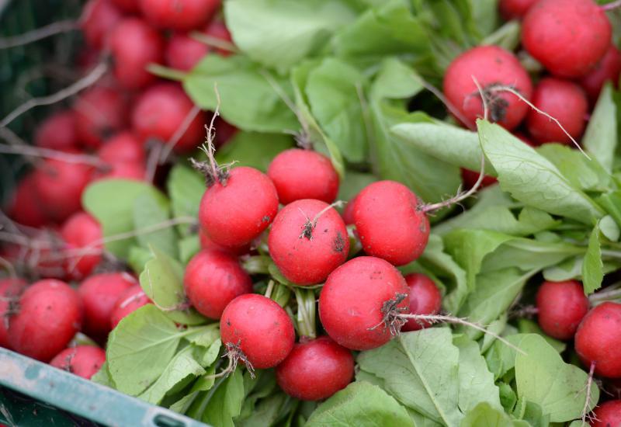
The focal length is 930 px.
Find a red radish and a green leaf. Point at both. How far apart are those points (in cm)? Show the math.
Red radish: pixel (360, 302), depth ≈ 29.5 cm
Green leaf: pixel (532, 175), depth ≈ 31.3 cm
Gap in the image plane ≈ 7.2 cm
Depth gap = 31.3 − 29.5 = 1.8 cm
Total distance = √(gap in the image plane² + depth gap²) = √(7.2² + 1.8²) = 7.4 cm
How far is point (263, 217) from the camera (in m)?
0.313
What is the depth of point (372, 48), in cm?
39.4
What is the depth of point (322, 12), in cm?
40.7
